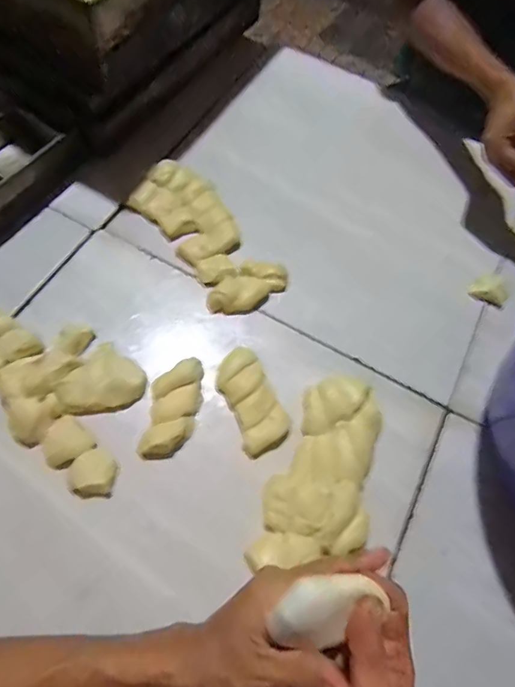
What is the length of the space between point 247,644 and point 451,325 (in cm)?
66.6

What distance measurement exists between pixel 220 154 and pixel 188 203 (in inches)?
3.56

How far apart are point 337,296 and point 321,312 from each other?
0.140 ft

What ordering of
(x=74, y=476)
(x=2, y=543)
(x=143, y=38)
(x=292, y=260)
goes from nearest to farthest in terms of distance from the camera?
1. (x=74, y=476)
2. (x=2, y=543)
3. (x=143, y=38)
4. (x=292, y=260)

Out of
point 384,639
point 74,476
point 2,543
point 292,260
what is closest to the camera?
point 384,639

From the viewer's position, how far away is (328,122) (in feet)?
2.05

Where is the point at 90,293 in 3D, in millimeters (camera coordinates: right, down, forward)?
(-210, -63, 508)

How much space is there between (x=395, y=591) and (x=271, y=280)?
0.36m

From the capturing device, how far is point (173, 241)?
1.818ft

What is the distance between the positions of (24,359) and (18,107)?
0.36 m

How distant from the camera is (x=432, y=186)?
717mm

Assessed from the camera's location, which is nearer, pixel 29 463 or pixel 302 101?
pixel 29 463

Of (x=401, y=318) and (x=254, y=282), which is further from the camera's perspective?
(x=401, y=318)

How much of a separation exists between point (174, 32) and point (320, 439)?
604 mm

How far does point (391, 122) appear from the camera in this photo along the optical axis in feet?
2.17

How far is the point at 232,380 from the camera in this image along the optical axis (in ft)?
1.49

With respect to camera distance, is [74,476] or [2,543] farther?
[2,543]

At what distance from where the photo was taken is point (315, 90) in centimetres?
59.2

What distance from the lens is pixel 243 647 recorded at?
26.0cm

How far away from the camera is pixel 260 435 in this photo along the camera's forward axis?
17.42 inches

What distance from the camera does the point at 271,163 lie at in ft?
2.04

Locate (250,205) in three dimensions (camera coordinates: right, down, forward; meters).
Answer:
(-0.012, -0.215, 0.640)

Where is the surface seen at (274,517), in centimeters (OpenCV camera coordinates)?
(1.7, 17.5, 40.8)
